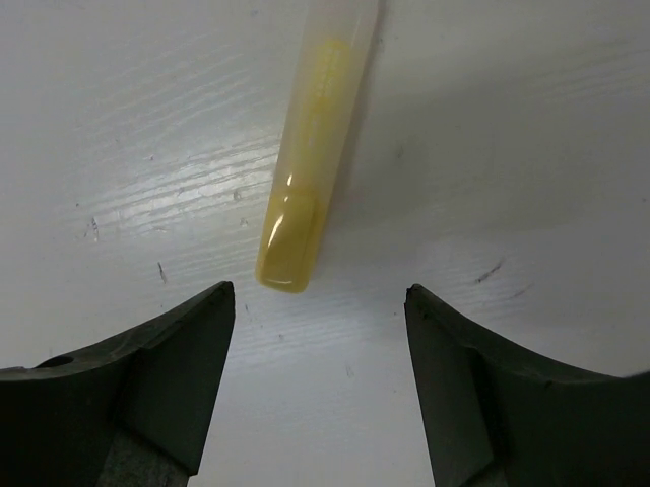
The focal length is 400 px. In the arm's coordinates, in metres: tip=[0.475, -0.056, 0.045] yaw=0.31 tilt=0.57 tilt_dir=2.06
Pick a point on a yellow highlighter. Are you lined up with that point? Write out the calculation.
Yellow highlighter: at (339, 29)
Where the gripper would land: (328, 265)
Offset right in the image ~ 0.004 m
Offset up in the image ~ 0.092 m
Image right, in the arm's axes = (cos(yaw), sin(yaw)) = (cos(0.31), sin(0.31)) = (0.952, 0.305)
Image up, in the arm's axes = (-sin(yaw), cos(yaw)) = (-0.305, 0.952)
Move = offset right * image right + offset up * image up = 0.004 * (0.952, 0.305) + 0.092 * (-0.305, 0.952) = (-0.024, 0.089) m
Target = tip + move = (0.475, -0.056) + (-0.024, 0.089) = (0.451, 0.033) m
Distance to move = sqrt((-0.024)**2 + 0.089**2) = 0.092 m
Lined up (within 0.02 m)? 0.092 >= 0.02, so no
